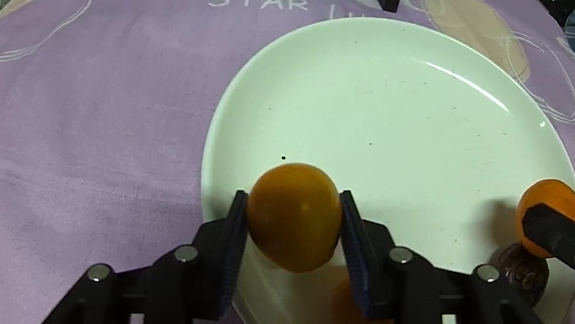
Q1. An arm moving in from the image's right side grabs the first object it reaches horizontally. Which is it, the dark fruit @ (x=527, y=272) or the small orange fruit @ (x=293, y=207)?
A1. The dark fruit

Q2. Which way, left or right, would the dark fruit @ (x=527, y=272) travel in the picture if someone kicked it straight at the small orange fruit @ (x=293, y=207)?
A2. Left

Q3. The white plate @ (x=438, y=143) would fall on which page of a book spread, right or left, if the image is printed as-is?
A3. Right

